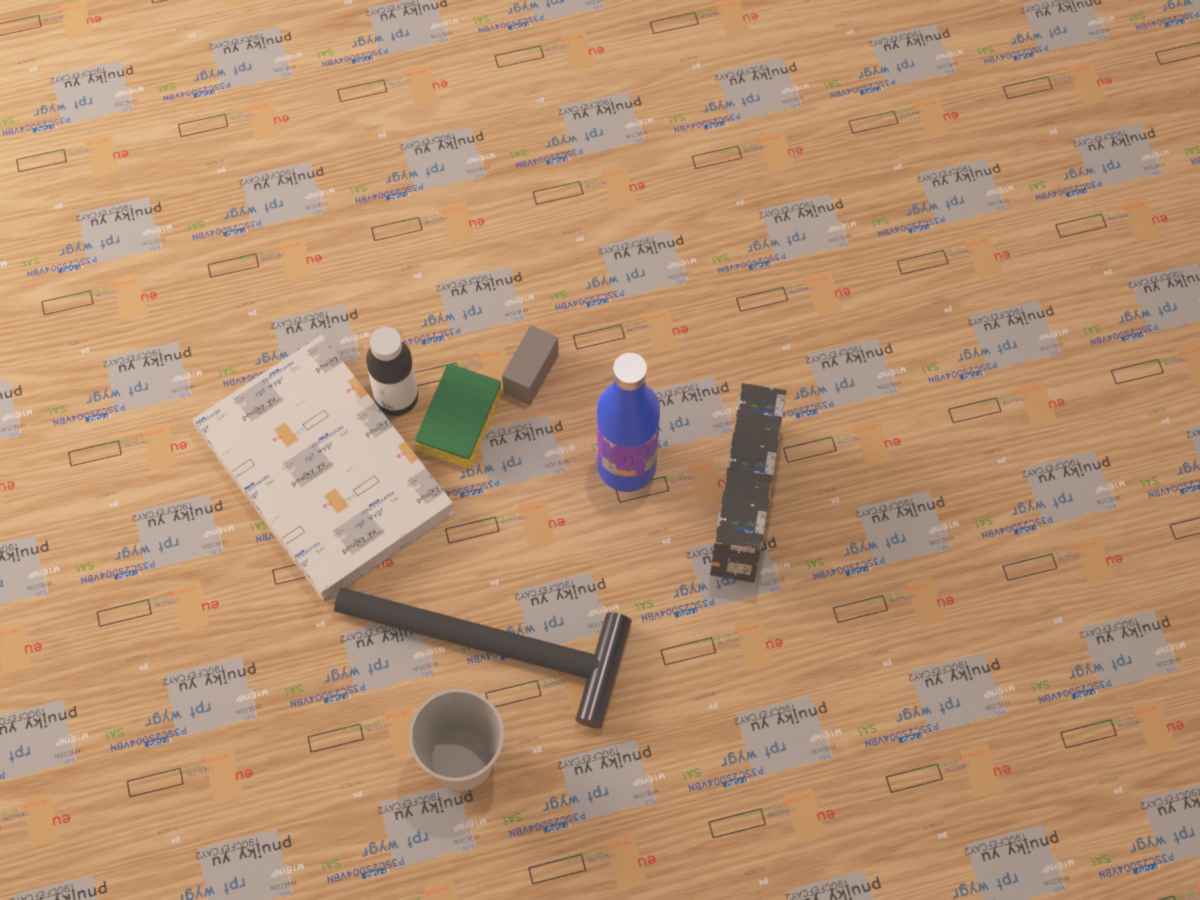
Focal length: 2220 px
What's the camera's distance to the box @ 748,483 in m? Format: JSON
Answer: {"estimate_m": 2.13}
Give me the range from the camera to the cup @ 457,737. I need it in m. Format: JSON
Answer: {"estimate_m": 2.13}
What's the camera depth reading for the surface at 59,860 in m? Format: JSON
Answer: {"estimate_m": 2.08}
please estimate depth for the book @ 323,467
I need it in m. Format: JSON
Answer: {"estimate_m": 2.21}
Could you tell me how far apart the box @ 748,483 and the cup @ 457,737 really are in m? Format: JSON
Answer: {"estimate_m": 0.37}
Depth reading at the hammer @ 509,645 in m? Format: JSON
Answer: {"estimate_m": 2.14}
